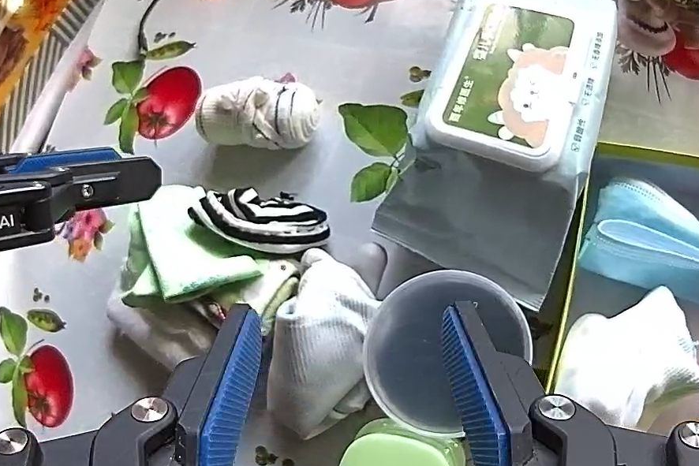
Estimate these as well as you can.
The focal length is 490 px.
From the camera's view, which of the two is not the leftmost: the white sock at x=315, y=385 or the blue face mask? the blue face mask
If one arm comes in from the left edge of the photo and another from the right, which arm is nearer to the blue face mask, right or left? right
